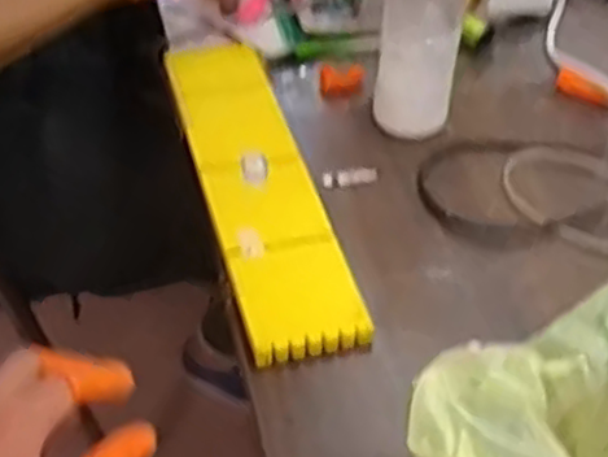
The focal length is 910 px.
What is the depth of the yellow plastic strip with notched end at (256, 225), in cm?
70.8
